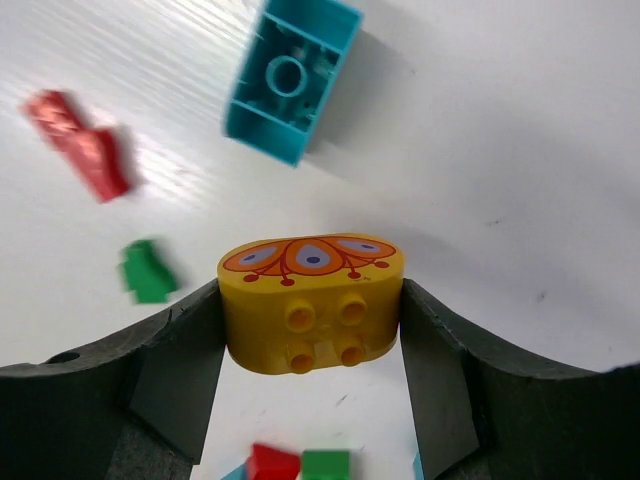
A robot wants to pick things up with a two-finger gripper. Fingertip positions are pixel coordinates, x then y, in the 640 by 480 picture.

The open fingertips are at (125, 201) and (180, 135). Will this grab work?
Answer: No

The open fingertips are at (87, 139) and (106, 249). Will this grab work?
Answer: No

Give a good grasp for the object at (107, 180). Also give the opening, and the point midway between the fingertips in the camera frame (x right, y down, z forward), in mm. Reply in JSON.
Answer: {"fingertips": [[59, 173], [115, 109]], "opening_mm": 47, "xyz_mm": [-119, -47, 192]}

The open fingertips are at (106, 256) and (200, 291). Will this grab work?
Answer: Yes

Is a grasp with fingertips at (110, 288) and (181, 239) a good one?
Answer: Yes

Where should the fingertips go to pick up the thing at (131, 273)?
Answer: [[118, 282], [182, 257]]

